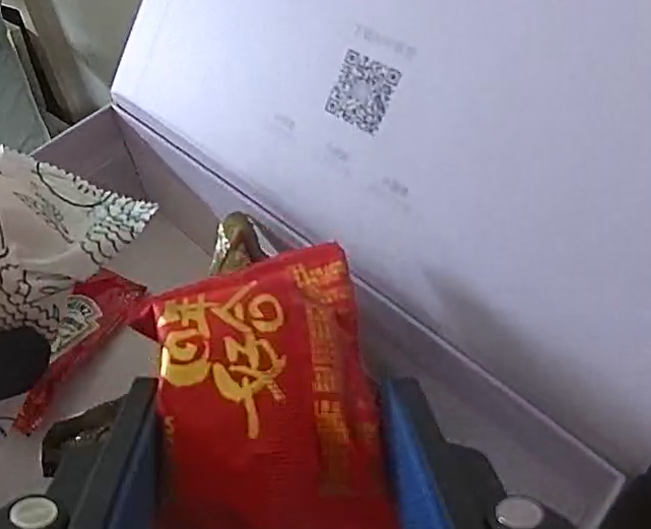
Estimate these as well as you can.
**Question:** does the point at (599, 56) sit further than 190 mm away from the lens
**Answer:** no

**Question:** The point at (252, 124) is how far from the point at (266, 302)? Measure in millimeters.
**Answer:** roughly 81 mm

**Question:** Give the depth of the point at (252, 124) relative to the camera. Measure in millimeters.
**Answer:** roughly 187 mm

